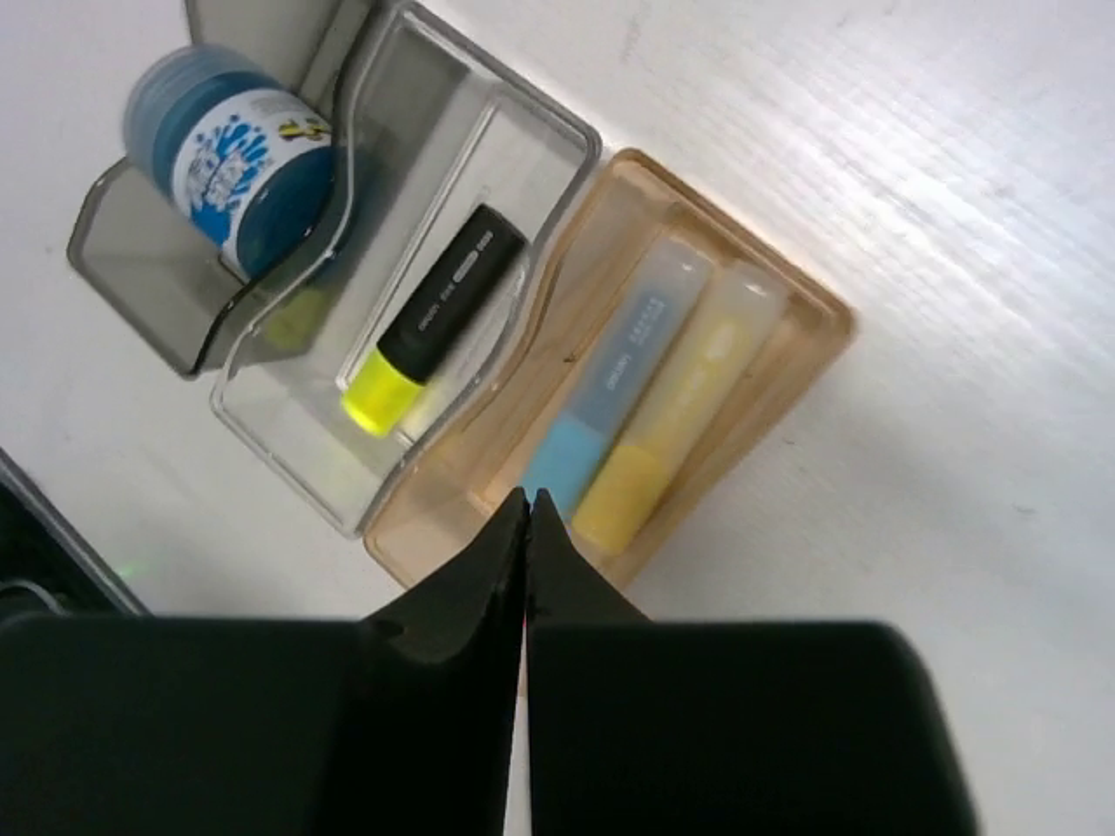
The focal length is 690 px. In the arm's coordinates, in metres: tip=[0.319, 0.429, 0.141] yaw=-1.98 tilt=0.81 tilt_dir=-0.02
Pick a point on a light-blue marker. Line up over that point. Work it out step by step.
Light-blue marker: at (675, 270)
Going straight down, the gripper lands at: (648, 434)
Error right in the picture ≈ 0.006 m
Error up in the picture ≈ 0.058 m
Picture right, in the arm's axes = (cos(yaw), sin(yaw)) = (cos(-1.98), sin(-1.98)) = (-0.398, -0.917)
Picture up, in the arm's axes = (-sin(yaw), cos(yaw)) = (0.917, -0.398)
Move = error right · picture right + error up · picture up = 0.006 · (-0.398, -0.917) + 0.058 · (0.917, -0.398) = (0.051, -0.029) m
Target = tip + move = (0.319, 0.429) + (0.051, -0.029) = (0.370, 0.400) m
Distance to move = √(0.051² + (-0.029)²) = 0.059 m
Lined up to begin with (within 0.02 m)? 0.059 ≥ 0.02, so no
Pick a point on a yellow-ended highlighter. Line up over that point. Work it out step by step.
Yellow-ended highlighter: at (737, 314)
Going straight down, the gripper lands at: (648, 434)
Error right in the picture ≈ 0.028 m
Error up in the picture ≈ 0.043 m
Picture right, in the arm's axes = (cos(yaw), sin(yaw)) = (cos(-1.98), sin(-1.98)) = (-0.398, -0.917)
Picture up, in the arm's axes = (-sin(yaw), cos(yaw)) = (0.917, -0.398)
Move = error right · picture right + error up · picture up = 0.028 · (-0.398, -0.917) + 0.043 · (0.917, -0.398) = (0.028, -0.043) m
Target = tip + move = (0.319, 0.429) + (0.028, -0.043) = (0.347, 0.386) m
Distance to move = √(0.028² + (-0.043)²) = 0.051 m
Lined up to begin with (within 0.02 m)? 0.051 ≥ 0.02, so no
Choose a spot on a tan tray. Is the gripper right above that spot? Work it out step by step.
Tan tray: at (462, 478)
Going straight down, the gripper lands at: (648, 434)
Error right in the picture ≈ -0.082 m
Error up in the picture ≈ -0.026 m
Picture right, in the arm's axes = (cos(yaw), sin(yaw)) = (cos(-1.98), sin(-1.98)) = (-0.398, -0.917)
Picture up, in the arm's axes = (-sin(yaw), cos(yaw)) = (0.917, -0.398)
Move = error right · picture right + error up · picture up = -0.082 · (-0.398, -0.917) + (-0.026) · (0.917, -0.398) = (0.009, 0.086) m
Target = tip + move = (0.319, 0.429) + (0.009, 0.086) = (0.328, 0.515) m
Distance to move = √(0.009² + 0.086²) = 0.086 m
Lined up (within 0.02 m)? 0.086 ≥ 0.02, so no
